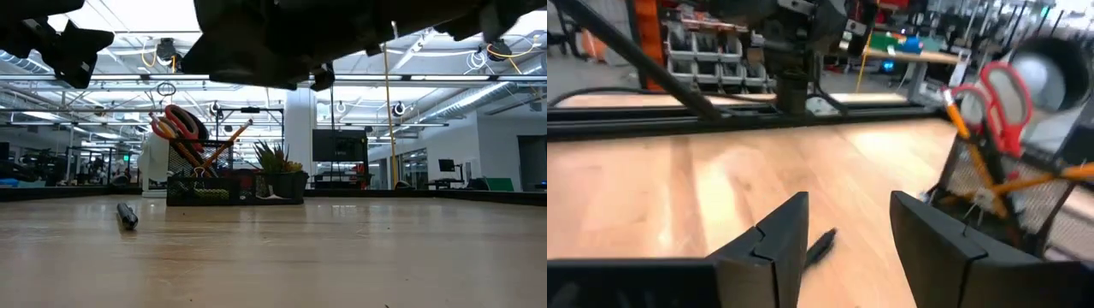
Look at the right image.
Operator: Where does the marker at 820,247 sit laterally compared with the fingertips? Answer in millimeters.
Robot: 13 mm to the left
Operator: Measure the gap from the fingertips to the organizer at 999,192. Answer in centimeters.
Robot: 23 cm
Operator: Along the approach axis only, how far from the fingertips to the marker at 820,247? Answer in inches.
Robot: 4 in
